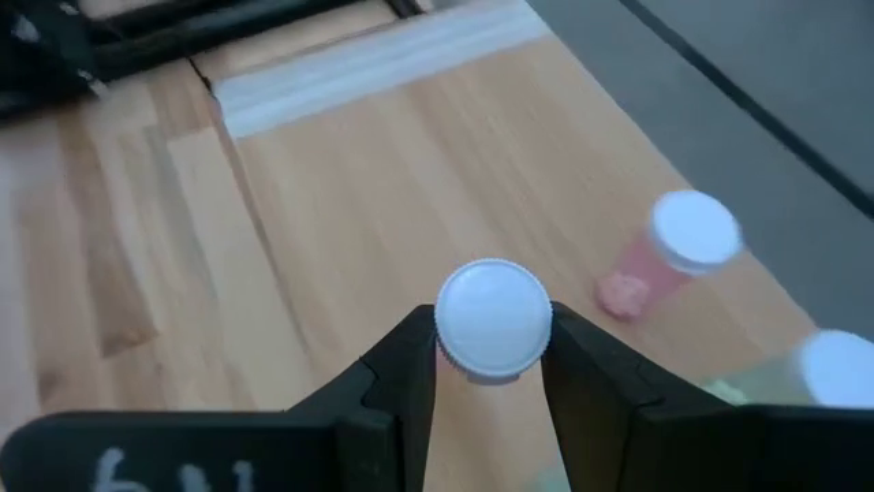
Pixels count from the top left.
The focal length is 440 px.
The pink medicine bottle near <493, 317> — how wide is it in reality? No need to be exact.
About 25 millimetres.
